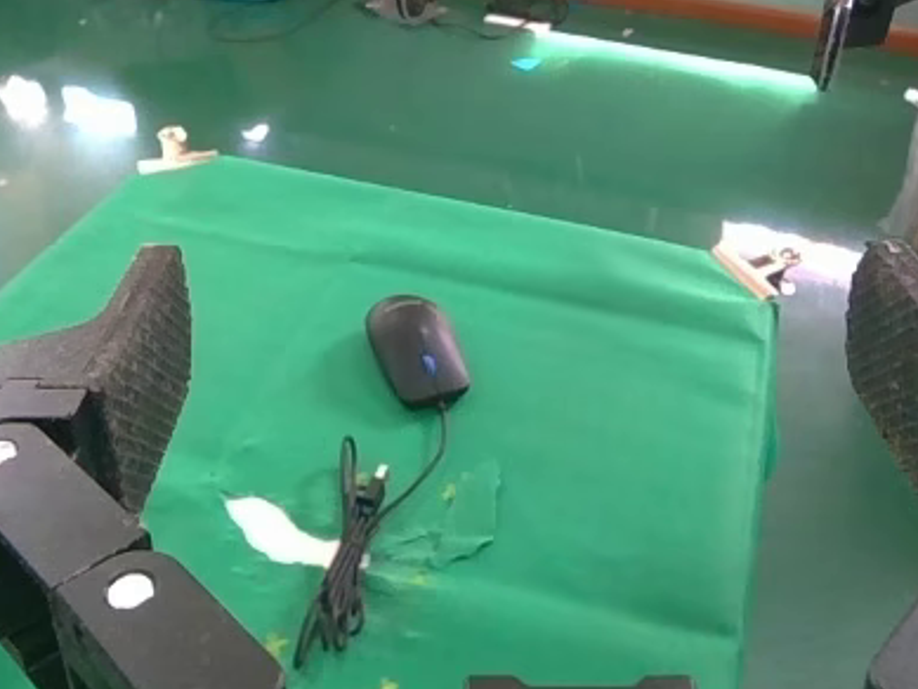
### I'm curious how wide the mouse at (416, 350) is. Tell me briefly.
In reality, the mouse at (416, 350) is 6.1 centimeters wide.

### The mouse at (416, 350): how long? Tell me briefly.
The real-world length of the mouse at (416, 350) comes to approximately 8.9 centimeters.

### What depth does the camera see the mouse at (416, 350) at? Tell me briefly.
The camera sees the mouse at (416, 350) at a depth of 72.7 centimeters.

